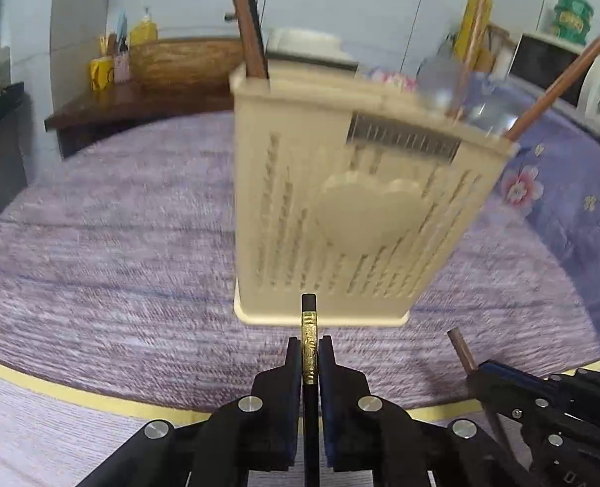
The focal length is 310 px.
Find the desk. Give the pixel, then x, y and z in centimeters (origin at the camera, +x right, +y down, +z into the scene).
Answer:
(87, 243), at (-19.9, -0.4, 23.4)

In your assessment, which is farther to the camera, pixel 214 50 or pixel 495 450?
pixel 214 50

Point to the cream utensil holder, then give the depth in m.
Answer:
(349,214), 0.146 m

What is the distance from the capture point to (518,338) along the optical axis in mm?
221

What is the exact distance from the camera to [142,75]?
0.624 metres

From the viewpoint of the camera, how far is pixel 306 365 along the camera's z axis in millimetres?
105

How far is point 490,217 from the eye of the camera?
38.7 cm

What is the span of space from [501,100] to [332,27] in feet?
2.170

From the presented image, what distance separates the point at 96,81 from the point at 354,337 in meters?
1.073

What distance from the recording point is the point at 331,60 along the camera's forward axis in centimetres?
60.8

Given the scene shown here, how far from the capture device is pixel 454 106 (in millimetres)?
161

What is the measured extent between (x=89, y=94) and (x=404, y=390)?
1068 millimetres

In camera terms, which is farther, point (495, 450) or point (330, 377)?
point (330, 377)

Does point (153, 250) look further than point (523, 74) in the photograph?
No

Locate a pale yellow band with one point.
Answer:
(37, 389)

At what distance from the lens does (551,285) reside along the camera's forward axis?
291mm

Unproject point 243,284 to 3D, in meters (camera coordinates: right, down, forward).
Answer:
(-0.035, 0.025, 0.184)

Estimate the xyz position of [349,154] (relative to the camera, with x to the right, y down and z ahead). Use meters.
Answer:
(0.021, -0.038, 0.125)

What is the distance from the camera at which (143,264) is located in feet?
0.749

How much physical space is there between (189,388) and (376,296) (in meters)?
0.135

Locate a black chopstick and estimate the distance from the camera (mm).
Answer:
[310, 332], 115 mm
